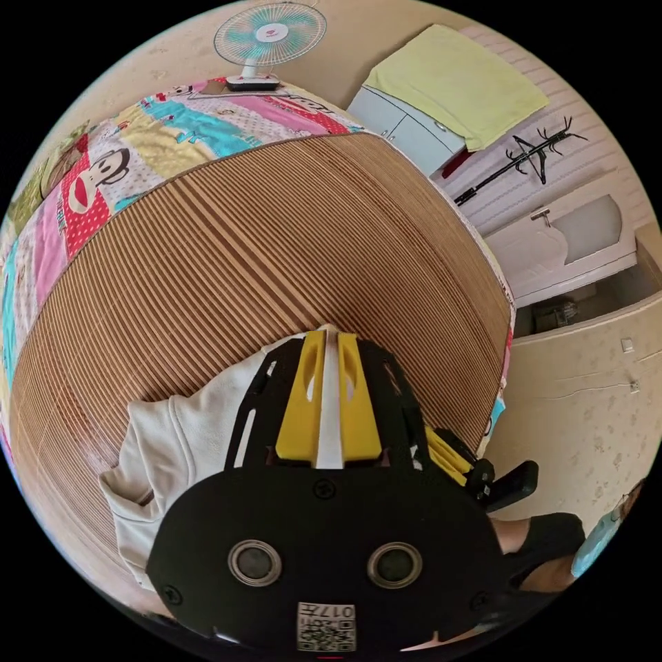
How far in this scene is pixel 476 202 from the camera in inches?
58.63

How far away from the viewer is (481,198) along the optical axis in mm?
1408
